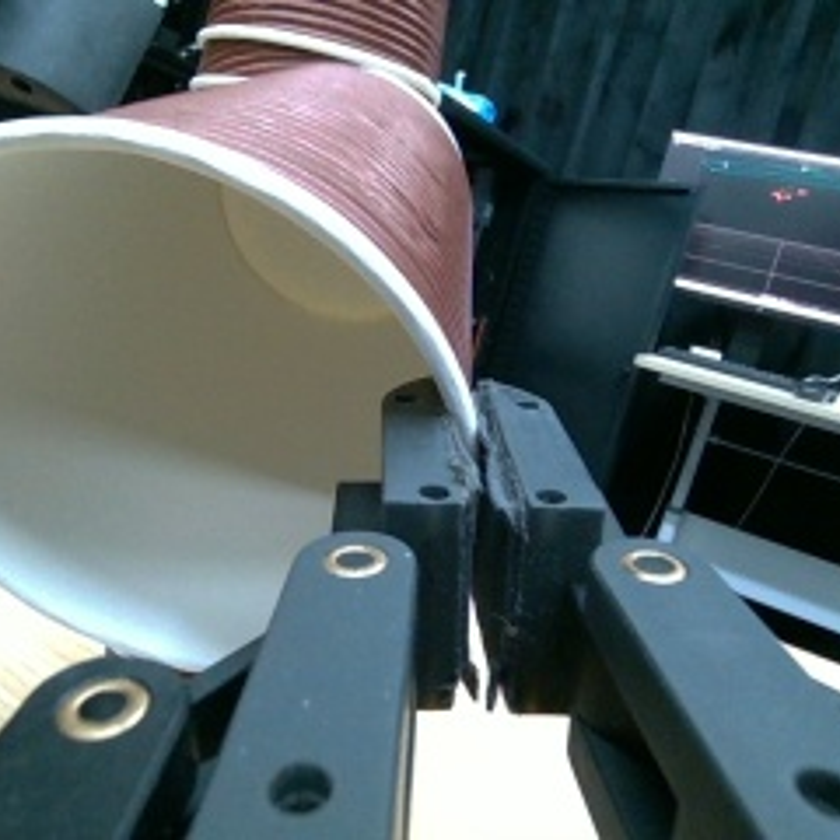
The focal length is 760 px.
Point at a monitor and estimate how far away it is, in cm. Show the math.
Pixel: (817, 236)
Endpoints: (791, 314), (817, 155)
Span in the image = sqrt((817 - 791)**2 + (314 - 155)**2) = 161 px
Real span ~ 34.8 cm
Distance from the camera = focal length * real span / span in the image = 760 * 34.8 / 161 = 164.3 cm
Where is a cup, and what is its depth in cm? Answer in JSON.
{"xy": [155, 285], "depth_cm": 14.3}
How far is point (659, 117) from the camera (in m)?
2.011
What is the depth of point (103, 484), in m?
0.126
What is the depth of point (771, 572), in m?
1.747
